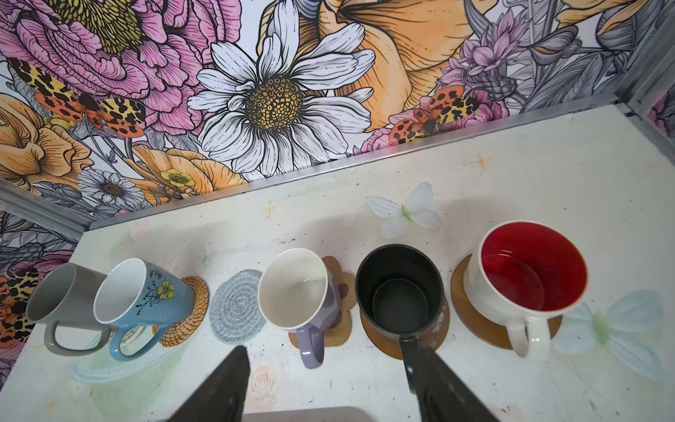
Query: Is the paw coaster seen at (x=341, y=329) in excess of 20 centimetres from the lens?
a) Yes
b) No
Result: a) Yes
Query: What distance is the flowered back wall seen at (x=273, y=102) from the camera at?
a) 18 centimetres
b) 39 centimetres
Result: b) 39 centimetres
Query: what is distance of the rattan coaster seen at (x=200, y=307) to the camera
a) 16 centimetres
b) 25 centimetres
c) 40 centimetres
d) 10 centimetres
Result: c) 40 centimetres
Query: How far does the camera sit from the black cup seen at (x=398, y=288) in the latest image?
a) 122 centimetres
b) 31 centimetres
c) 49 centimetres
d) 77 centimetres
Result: b) 31 centimetres
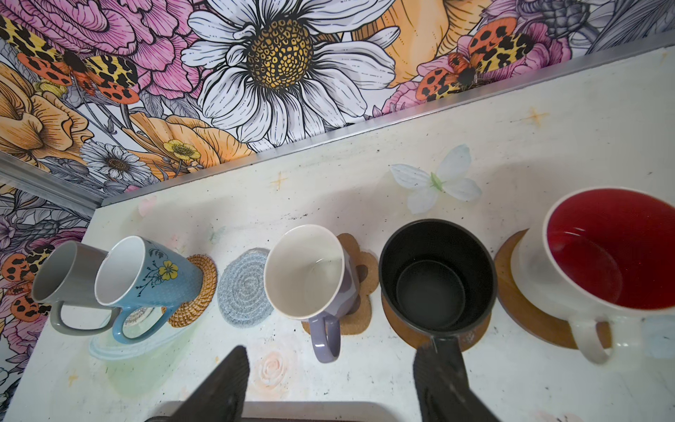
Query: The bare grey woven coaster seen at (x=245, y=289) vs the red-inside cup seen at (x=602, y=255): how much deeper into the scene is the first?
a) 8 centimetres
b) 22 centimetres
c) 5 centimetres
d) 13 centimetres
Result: d) 13 centimetres
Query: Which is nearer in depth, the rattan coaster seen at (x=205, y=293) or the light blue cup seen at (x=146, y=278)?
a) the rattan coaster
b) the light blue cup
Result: b) the light blue cup
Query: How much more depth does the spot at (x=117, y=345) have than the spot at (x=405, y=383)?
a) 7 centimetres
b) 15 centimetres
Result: b) 15 centimetres
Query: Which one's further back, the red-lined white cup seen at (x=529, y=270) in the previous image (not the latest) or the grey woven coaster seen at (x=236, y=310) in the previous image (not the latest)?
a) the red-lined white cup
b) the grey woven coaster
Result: b) the grey woven coaster
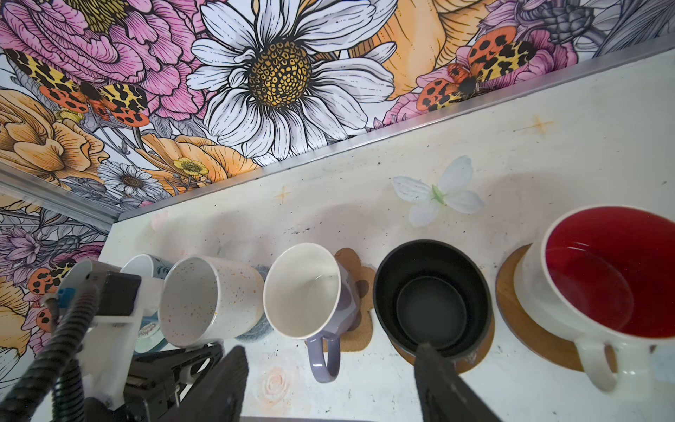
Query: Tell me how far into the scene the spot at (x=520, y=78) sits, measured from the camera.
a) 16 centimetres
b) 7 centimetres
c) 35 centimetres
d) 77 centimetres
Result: c) 35 centimetres
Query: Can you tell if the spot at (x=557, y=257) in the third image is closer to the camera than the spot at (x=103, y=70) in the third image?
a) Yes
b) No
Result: a) Yes
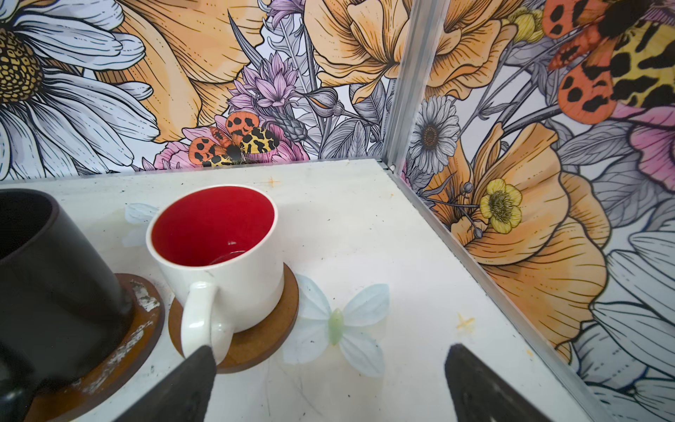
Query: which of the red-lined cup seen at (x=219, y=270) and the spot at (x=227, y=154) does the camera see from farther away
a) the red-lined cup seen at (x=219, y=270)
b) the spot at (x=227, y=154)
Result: b) the spot at (x=227, y=154)
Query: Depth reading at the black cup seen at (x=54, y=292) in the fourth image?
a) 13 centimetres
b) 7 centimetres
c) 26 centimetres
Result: a) 13 centimetres
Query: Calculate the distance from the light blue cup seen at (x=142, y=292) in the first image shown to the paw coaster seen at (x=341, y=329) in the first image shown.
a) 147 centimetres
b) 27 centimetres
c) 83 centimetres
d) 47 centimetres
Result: b) 27 centimetres
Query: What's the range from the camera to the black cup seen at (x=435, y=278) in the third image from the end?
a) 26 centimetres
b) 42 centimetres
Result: a) 26 centimetres
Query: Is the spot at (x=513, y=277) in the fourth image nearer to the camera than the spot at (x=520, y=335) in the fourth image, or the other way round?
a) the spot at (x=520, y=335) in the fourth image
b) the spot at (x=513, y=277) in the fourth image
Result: a) the spot at (x=520, y=335) in the fourth image
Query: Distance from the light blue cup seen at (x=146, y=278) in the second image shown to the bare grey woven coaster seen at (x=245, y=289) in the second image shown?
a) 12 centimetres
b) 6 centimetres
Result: a) 12 centimetres
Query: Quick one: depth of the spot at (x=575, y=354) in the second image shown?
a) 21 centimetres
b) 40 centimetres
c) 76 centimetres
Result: a) 21 centimetres
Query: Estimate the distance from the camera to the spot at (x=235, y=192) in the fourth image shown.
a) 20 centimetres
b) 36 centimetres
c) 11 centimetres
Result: a) 20 centimetres
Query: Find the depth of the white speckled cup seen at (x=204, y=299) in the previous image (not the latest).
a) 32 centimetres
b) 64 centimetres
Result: a) 32 centimetres
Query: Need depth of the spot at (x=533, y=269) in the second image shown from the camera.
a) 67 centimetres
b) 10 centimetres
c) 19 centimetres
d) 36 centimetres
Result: c) 19 centimetres
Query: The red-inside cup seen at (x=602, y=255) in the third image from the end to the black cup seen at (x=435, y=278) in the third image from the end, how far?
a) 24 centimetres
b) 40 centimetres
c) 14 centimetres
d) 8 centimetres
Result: c) 14 centimetres
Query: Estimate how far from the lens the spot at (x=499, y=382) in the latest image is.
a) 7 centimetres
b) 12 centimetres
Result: a) 7 centimetres
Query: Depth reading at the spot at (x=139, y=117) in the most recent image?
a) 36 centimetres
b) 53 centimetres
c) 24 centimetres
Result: a) 36 centimetres
